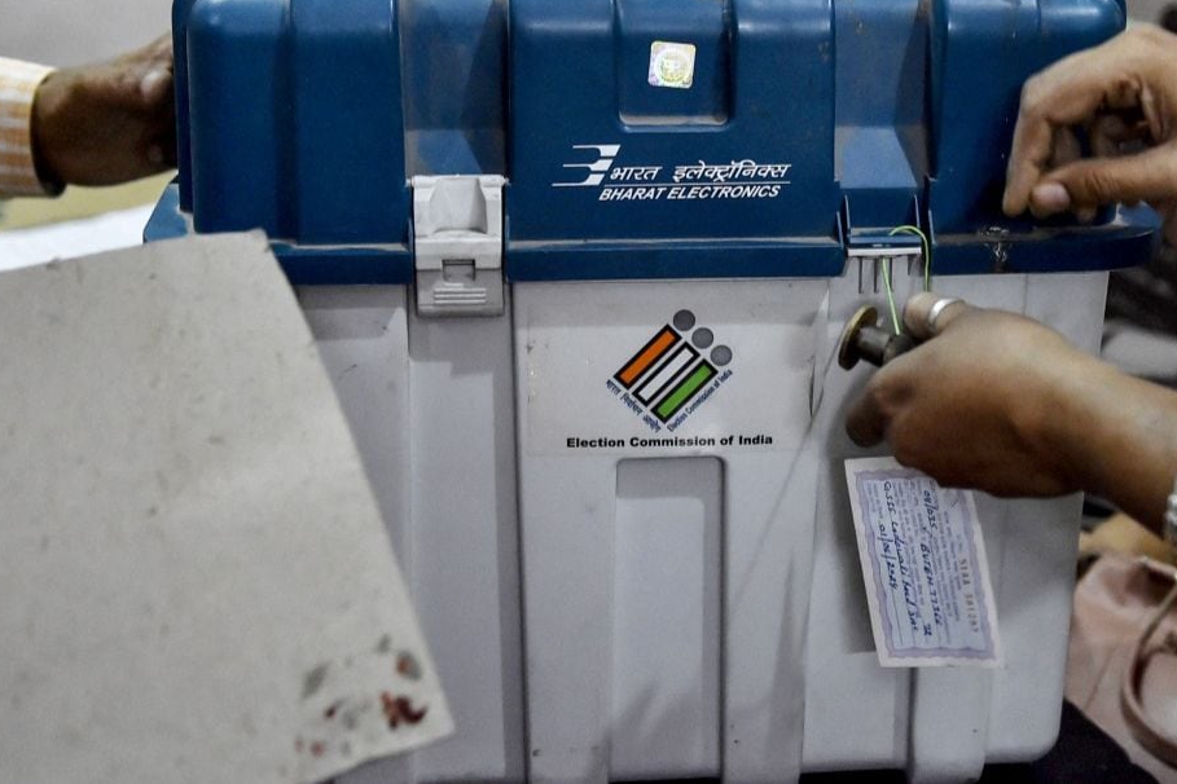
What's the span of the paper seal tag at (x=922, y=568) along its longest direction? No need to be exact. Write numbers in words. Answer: eleven centimetres
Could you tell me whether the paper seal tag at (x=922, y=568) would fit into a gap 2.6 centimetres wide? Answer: no
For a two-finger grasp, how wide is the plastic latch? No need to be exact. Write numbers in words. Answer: four centimetres
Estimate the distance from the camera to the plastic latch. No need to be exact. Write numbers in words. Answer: one hundred thirteen centimetres
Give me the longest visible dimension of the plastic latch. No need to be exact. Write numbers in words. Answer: seven centimetres
